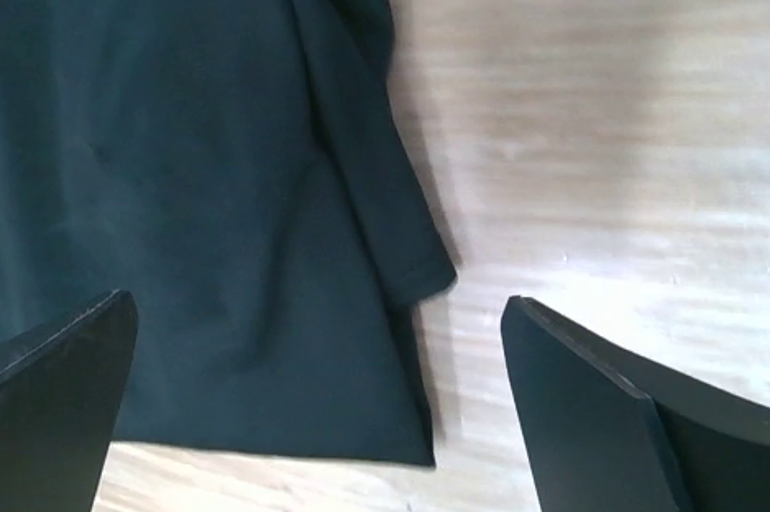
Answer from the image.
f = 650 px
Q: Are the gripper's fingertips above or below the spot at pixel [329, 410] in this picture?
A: Above.
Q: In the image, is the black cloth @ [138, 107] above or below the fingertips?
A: Above.
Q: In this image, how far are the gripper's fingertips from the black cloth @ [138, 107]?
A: Approximately 0.127 meters.
